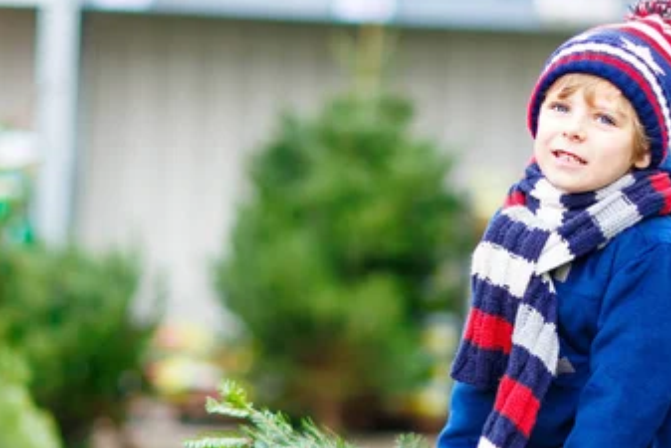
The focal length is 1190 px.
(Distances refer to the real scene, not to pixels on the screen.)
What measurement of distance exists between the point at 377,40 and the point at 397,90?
675mm

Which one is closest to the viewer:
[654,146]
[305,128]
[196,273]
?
[654,146]

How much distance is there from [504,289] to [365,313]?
4098 mm

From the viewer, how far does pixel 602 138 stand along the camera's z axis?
177 centimetres

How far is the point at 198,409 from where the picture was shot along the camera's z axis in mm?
6789

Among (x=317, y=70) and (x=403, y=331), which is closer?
(x=403, y=331)

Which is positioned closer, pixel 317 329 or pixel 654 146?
pixel 654 146

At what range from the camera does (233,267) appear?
6.22 metres

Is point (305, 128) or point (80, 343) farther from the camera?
point (305, 128)

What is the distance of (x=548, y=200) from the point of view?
72.2 inches

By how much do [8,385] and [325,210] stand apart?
289cm

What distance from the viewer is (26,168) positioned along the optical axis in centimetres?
686

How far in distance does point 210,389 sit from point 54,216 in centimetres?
137

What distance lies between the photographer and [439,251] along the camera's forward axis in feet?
20.7

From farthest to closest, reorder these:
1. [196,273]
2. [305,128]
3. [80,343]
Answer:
[196,273] > [305,128] > [80,343]

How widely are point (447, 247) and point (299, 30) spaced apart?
2.40 metres

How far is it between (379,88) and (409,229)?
955mm

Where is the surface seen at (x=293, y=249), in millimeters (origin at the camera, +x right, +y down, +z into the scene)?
(-205, 129, 5933)

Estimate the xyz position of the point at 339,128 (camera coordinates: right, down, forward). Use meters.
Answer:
(0.02, -0.50, 6.32)

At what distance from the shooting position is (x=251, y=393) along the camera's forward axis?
6.17 meters

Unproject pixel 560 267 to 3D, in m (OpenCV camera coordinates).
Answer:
(0.34, 0.07, 1.80)

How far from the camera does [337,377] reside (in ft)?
20.0

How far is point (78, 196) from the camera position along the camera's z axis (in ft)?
26.5
